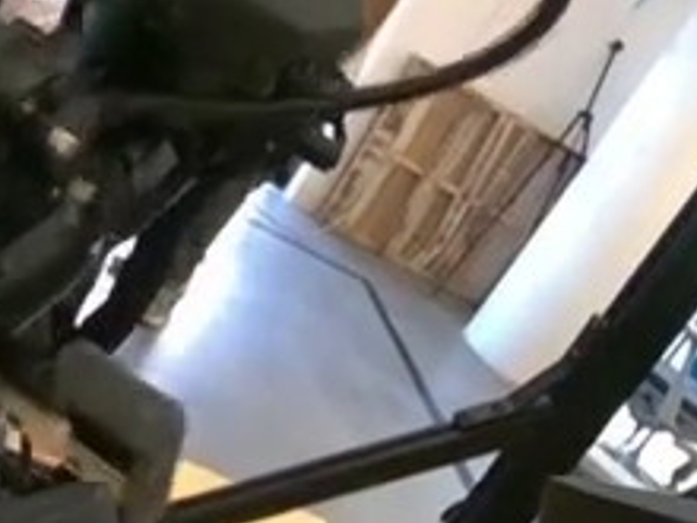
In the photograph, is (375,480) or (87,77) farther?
(375,480)

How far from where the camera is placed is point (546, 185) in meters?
5.377

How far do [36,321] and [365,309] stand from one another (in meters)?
4.395

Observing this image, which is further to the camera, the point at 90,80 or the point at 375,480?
the point at 375,480

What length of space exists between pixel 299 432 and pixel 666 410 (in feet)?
5.159

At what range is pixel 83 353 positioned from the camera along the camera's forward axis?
9.51 inches

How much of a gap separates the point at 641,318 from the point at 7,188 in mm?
476

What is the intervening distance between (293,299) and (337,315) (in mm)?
247

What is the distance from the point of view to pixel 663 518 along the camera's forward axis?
3.31 inches

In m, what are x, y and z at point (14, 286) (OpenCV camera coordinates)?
(-0.085, 0.006, 0.254)

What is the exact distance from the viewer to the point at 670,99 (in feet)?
15.269

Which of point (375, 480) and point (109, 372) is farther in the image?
point (375, 480)

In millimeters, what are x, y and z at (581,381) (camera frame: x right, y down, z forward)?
(142, 76, 647)

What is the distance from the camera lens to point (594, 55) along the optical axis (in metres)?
4.872

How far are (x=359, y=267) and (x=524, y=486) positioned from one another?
4.523 meters

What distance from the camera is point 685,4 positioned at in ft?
15.462

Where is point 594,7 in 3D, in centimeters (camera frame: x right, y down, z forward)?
(105.7, -109.9, 474.6)

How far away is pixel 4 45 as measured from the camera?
8.78 inches

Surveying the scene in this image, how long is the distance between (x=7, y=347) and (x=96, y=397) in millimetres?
31

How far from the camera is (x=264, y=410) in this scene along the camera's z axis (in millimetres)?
3103

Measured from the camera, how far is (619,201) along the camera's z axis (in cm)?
469.5
